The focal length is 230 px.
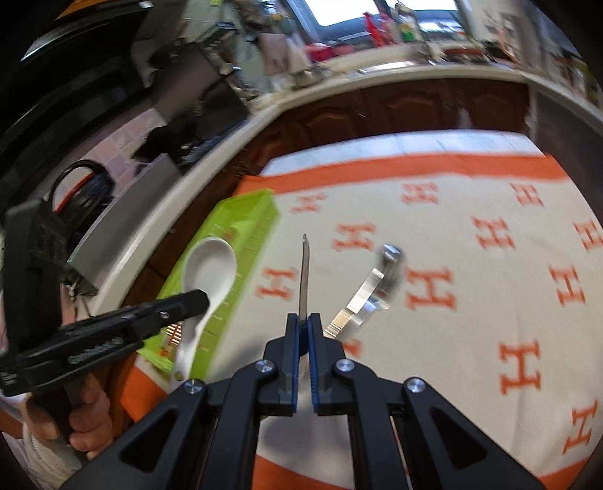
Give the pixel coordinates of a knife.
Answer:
[304,271]

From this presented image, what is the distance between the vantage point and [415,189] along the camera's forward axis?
287 mm

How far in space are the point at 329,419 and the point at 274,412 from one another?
123mm

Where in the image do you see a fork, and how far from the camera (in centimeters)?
(371, 287), 22.3 centimeters

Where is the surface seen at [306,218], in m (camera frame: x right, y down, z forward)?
(0.007, -0.061, 0.340)

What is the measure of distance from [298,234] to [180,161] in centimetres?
51.5

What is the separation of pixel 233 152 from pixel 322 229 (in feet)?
1.494

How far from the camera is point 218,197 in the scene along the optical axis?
0.580 meters

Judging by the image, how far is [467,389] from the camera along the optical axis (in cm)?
12.2

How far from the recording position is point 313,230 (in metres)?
0.315

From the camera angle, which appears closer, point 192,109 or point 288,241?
point 288,241

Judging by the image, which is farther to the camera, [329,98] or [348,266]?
[329,98]

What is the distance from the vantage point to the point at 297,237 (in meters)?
0.319

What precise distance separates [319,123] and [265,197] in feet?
2.350

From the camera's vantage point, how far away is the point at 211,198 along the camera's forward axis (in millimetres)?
556

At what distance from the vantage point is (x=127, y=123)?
0.689 metres

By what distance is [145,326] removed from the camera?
0.103 metres

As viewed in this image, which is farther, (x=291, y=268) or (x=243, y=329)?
(x=291, y=268)

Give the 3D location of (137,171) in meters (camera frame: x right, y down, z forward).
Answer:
(-0.741, -0.395, 0.783)
